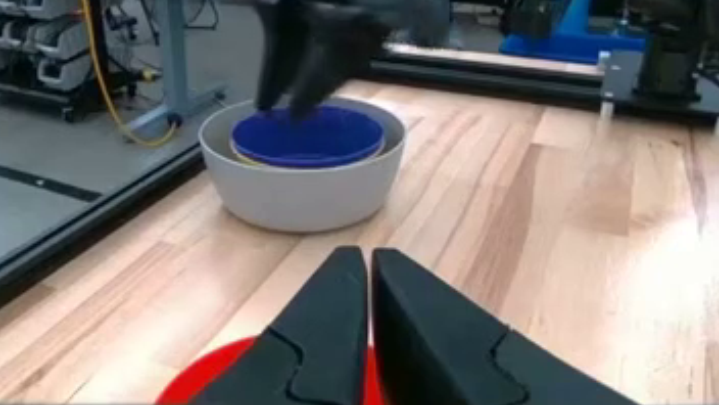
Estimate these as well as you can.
Which has the lower depth value, the surface at x=701, y=99 or the surface at x=221, y=389?
surface at x=221, y=389

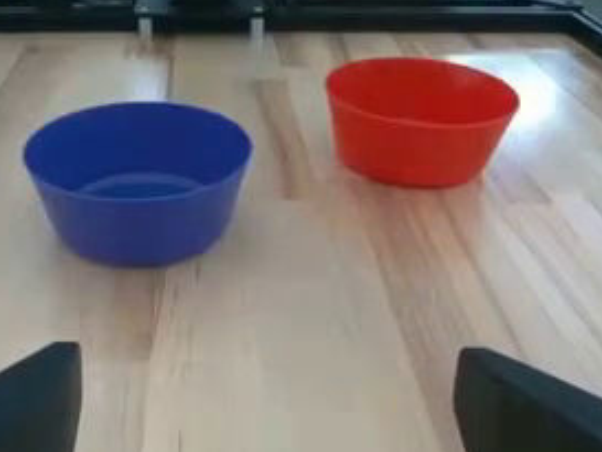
Which has the lower depth value, the surface at x=25, y=241 or the surface at x=528, y=203?
surface at x=25, y=241

